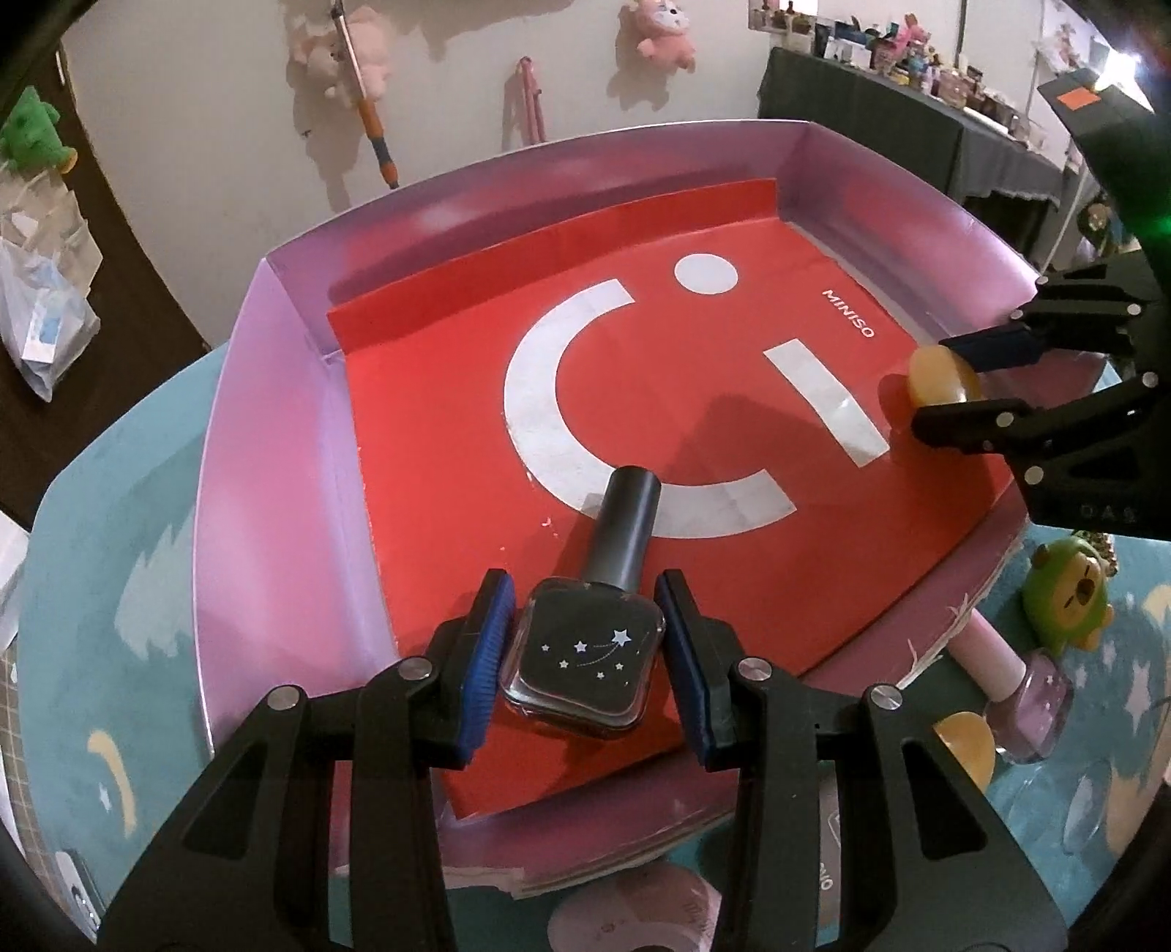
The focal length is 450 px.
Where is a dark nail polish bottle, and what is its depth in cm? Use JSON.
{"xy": [586, 660], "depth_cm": 9.6}
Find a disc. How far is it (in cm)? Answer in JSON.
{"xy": [941, 378], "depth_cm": 13.8}
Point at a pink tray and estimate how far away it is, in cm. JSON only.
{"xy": [249, 455], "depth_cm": 10.5}
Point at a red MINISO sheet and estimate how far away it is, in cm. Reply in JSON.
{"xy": [454, 411], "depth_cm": 17.3}
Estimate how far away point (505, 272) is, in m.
0.198
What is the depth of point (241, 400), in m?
0.109
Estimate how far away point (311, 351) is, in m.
0.175
